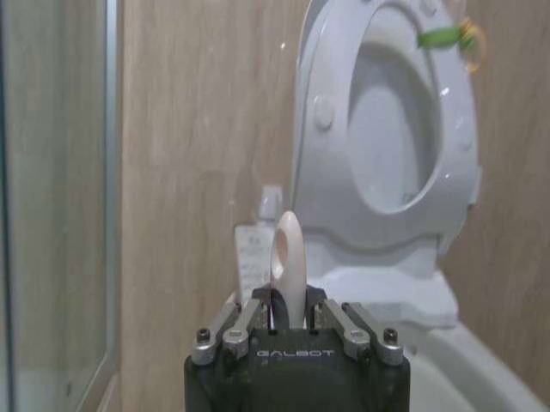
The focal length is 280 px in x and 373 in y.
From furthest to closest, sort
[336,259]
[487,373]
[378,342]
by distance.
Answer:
[336,259]
[487,373]
[378,342]

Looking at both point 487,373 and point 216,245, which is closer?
point 487,373

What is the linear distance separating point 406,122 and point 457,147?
11.2cm

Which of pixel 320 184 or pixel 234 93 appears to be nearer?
pixel 320 184

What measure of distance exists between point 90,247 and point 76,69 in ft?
1.026

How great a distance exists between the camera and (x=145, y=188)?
0.716m

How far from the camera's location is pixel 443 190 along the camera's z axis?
555 millimetres

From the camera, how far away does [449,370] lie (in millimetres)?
496

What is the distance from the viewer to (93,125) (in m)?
0.657

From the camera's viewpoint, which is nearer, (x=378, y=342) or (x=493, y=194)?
(x=378, y=342)

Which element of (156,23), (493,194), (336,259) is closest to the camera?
(336,259)

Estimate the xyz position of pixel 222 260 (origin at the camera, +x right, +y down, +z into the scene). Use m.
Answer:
(-0.167, 0.110, 0.811)

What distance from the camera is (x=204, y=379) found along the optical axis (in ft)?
0.366

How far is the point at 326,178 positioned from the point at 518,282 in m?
0.636

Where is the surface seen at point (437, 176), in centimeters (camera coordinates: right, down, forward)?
(31.3, -5.1, 54.8)

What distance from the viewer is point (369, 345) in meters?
0.119

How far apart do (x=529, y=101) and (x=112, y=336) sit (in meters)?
1.209

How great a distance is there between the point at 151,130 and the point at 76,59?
0.187 metres

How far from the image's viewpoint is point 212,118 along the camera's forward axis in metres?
0.733

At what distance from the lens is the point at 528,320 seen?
28.31 inches

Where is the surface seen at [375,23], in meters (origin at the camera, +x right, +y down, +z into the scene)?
(0.189, -0.278, 0.548)

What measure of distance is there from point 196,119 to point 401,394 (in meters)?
0.715

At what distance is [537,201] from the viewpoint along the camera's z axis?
0.732 metres
